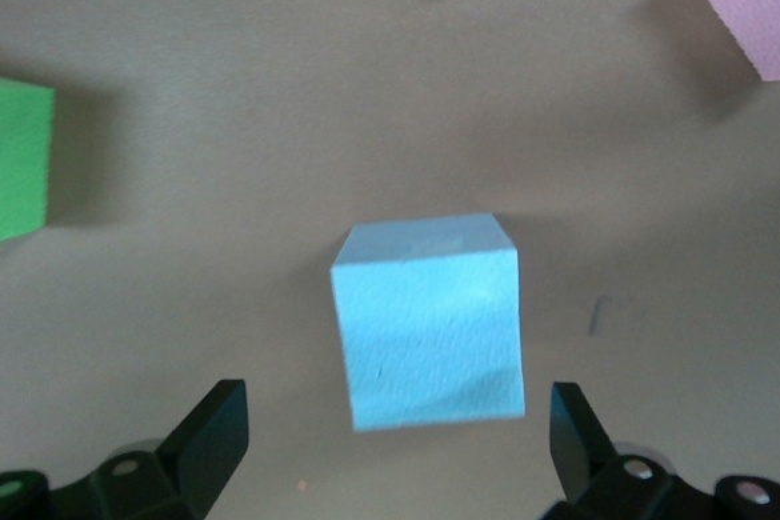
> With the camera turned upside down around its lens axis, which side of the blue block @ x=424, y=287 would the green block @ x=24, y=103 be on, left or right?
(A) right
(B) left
A
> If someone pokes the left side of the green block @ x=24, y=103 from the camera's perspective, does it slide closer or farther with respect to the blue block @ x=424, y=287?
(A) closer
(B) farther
A
